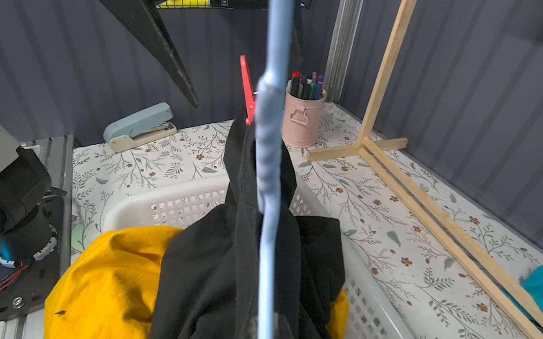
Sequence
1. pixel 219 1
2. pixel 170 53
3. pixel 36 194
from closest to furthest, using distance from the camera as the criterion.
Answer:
pixel 170 53 → pixel 36 194 → pixel 219 1

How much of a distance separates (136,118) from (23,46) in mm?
216

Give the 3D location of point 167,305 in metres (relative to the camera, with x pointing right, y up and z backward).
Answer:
(-0.095, -0.115, -0.246)

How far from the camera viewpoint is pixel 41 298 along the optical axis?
13.28 inches

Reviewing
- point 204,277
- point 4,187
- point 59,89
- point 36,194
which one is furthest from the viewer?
point 59,89

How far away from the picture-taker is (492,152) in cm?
54.9

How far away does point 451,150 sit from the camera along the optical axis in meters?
0.62

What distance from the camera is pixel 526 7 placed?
461 mm

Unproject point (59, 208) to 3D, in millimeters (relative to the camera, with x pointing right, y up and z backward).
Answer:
(-350, -60, -448)

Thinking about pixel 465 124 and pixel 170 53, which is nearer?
pixel 170 53

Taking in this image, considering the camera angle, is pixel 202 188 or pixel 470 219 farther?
pixel 470 219

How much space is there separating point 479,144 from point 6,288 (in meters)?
0.81

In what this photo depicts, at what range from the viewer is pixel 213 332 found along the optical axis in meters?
0.21

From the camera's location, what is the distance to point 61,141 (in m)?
0.60

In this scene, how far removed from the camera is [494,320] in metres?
0.38

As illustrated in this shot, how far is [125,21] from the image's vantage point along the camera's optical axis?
0.15 m

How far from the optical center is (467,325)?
1.212ft

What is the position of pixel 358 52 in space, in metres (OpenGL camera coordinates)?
(0.246, 0.312, -0.794)

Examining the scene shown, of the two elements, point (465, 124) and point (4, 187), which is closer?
point (4, 187)

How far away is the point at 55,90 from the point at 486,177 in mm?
901

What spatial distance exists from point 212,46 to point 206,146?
0.22 metres

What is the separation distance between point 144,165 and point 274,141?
1.833ft

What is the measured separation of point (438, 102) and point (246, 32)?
47.0 cm
